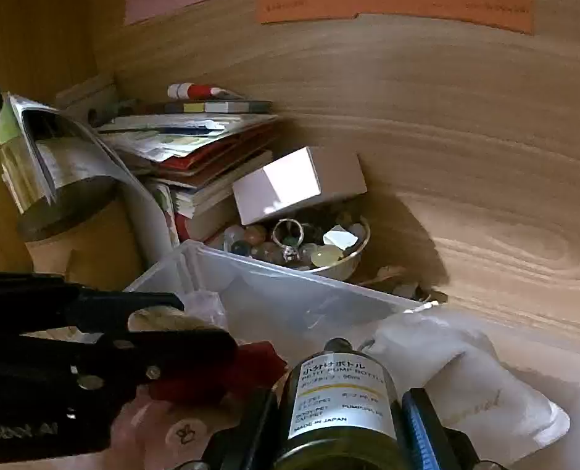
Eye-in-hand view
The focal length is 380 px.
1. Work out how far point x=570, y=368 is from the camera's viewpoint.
About 13.3 cm.
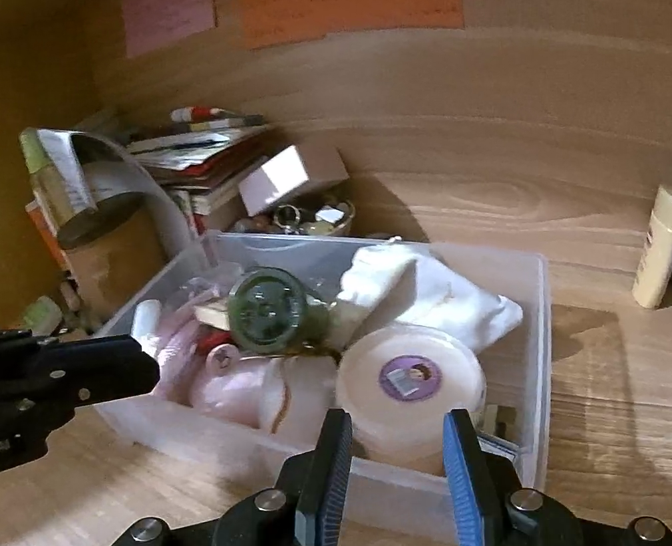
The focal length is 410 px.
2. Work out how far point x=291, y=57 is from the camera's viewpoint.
About 34.3 cm.
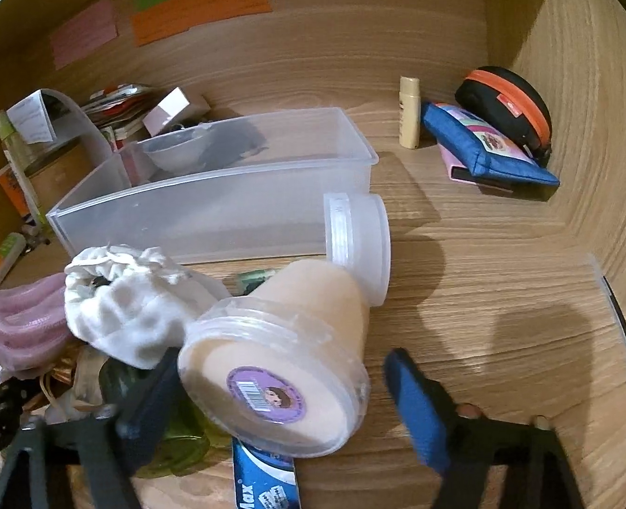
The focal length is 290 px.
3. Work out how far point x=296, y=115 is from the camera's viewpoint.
About 27.7 cm.
